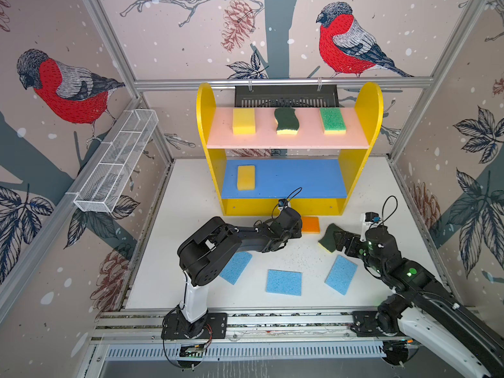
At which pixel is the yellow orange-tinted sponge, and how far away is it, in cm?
(245, 174), 94.6 cm
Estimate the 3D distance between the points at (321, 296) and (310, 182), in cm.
41.3
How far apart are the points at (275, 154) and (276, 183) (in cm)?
35.4
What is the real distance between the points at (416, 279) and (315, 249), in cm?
40.4
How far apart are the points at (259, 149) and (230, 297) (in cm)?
71.6
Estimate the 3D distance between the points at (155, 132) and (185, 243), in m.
0.783
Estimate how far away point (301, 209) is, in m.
1.021
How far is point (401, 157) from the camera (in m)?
1.236
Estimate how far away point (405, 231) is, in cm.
96.6
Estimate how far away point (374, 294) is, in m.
0.815
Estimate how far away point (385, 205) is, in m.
0.571
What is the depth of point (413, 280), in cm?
54.1
